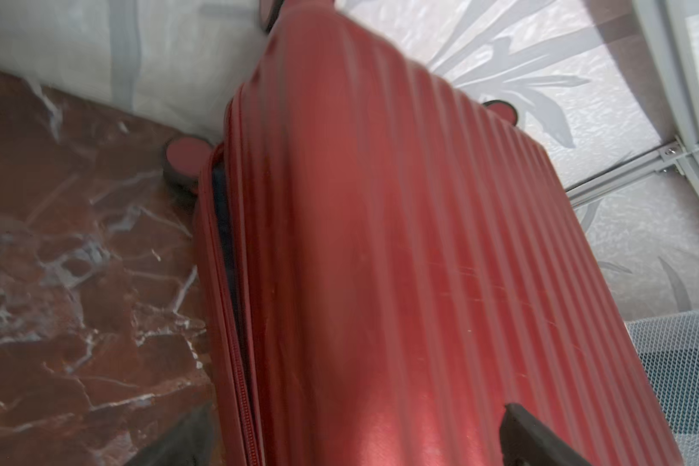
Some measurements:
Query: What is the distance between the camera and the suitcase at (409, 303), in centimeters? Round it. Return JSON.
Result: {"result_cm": 15}
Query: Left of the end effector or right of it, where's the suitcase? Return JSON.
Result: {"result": "right"}
